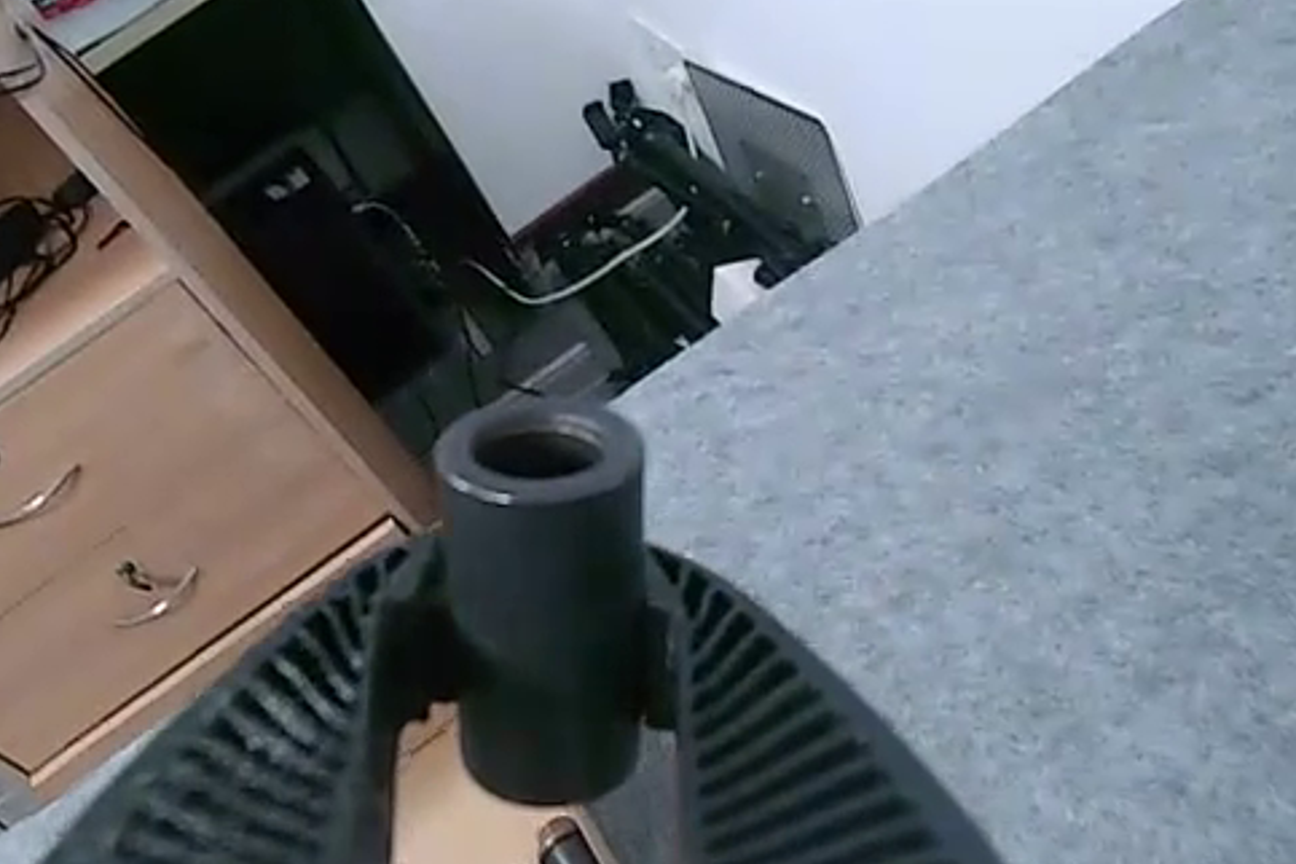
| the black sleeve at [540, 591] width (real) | 19mm |
